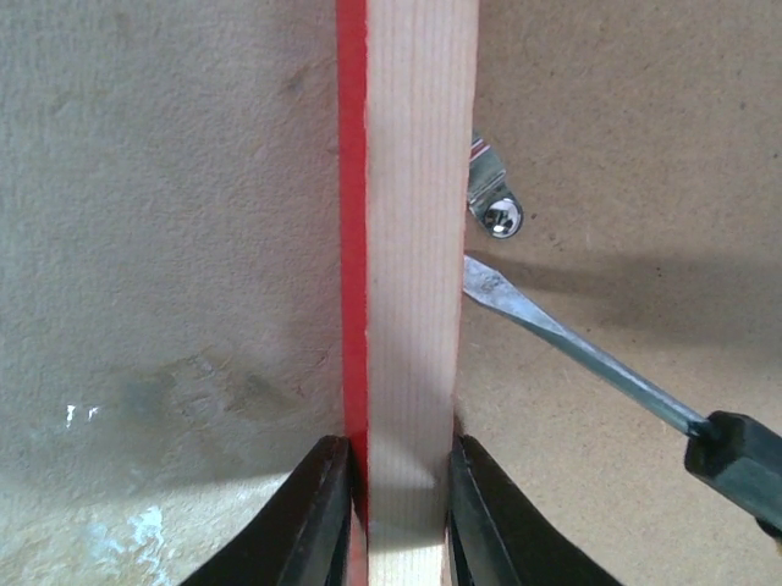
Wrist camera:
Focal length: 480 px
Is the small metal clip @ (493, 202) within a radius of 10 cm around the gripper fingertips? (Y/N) Y
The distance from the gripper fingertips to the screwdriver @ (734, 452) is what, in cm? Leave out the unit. 5.6
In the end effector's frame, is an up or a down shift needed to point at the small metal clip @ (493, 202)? up
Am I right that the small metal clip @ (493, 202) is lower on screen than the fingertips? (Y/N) N
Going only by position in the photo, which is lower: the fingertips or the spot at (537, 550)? the spot at (537, 550)
